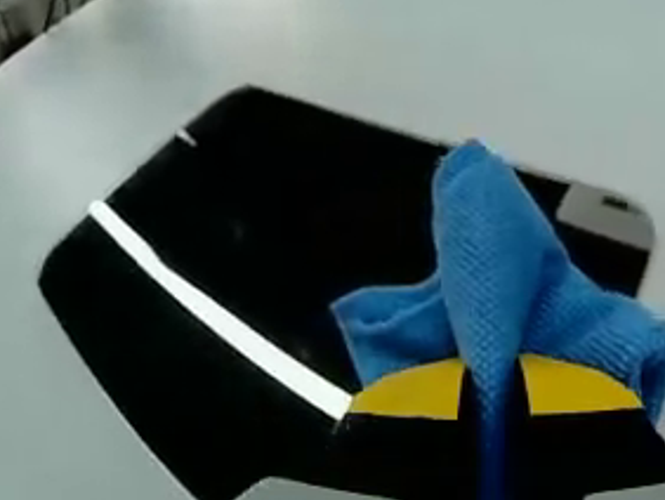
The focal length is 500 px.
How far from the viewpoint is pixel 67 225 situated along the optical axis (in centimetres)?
24.7

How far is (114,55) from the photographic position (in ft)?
1.307

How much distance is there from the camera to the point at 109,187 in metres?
0.256

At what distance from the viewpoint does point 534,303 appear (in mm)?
116

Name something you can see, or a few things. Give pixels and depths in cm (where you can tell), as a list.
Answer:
- blue cleaning cloth (505, 281): 11.6 cm
- mirror (286, 270)

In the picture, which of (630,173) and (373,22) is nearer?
(630,173)

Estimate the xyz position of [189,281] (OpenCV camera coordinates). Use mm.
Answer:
(-56, 14, 190)

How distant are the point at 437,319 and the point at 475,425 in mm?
36

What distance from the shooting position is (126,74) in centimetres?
35.8

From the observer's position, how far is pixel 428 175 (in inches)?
7.42

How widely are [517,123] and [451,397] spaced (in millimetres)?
148

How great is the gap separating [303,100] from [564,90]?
0.131 m

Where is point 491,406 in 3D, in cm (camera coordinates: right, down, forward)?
(3.2, 3.5, 10.0)

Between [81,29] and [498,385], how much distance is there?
0.596 metres

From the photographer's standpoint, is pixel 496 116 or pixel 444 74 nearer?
pixel 496 116

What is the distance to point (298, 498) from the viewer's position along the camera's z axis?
70 mm

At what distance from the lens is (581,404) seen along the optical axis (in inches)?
3.18

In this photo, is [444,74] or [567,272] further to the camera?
[444,74]
